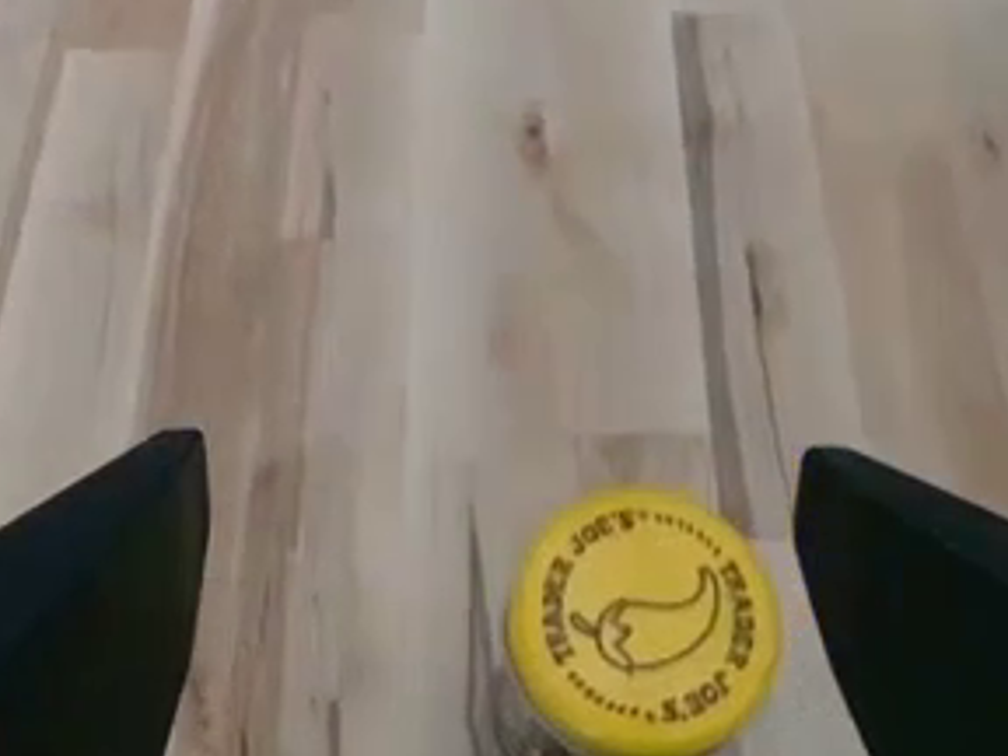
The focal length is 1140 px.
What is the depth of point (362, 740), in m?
0.296
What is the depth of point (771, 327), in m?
0.350
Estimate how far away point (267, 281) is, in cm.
36.6
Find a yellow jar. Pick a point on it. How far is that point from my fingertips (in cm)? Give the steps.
Where the fingertips would meet: pixel (513, 491), depth ~ 10.9 cm
Yellow jar: pixel (645, 607), depth ~ 20.2 cm
Forward = object depth - fingertip depth = 20.2 - 10.9 = 9.3 cm
Right of the fingertips ~ 3.3 cm
Down from the fingertips ~ 3.7 cm
Distance = sqrt(forward**2 + right**2 + down**2) = sqrt(9.3**2 + 3.3**2 + 3.7**2) = 10.5 cm
